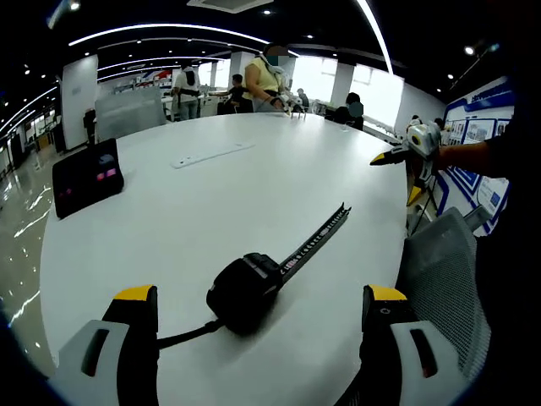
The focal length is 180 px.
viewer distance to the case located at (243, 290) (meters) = 0.14
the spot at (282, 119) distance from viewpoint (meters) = 1.26
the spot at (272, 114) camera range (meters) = 1.39
